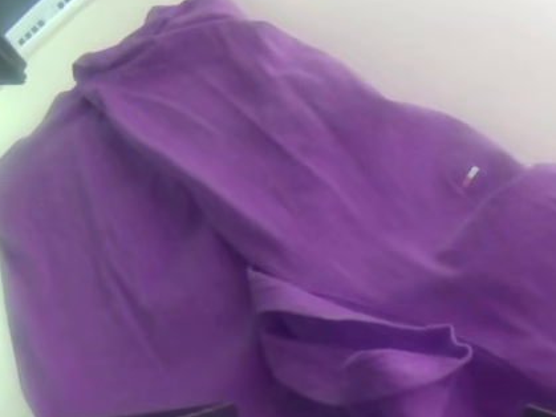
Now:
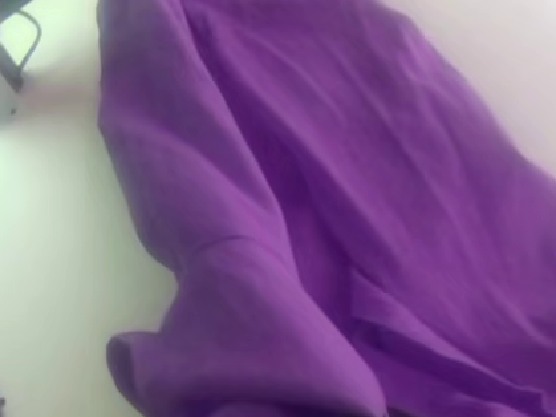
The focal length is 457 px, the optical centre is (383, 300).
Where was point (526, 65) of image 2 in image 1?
[396, 22]
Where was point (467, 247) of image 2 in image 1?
[351, 207]
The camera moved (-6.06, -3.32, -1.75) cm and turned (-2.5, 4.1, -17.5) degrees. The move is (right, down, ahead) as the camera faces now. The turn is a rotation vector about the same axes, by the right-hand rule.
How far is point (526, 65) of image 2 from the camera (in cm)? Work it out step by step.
Same point in image 1: (396, 22)
Lens distortion: too large to triangulate
Estimated depth ≈ 33.2 cm
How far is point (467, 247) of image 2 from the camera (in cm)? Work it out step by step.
Same point in image 1: (351, 207)
Lens distortion: small
Without the rotation = (351, 207) rotated by (2.5, -4.1, 17.5) degrees = (351, 175)
Shift in x = 351 - 467 = -116 px
Pixels from centre = 351 - 383 = -32 px
Depth = (focal length · move right - pixels from centre · move ahead) / shift = (457 · (-6.06) - (-32) · (-1.75)) / (-116) = (-2769.42 - 56) / (-116) = -2825.42 / (-116) = 24.4 cm
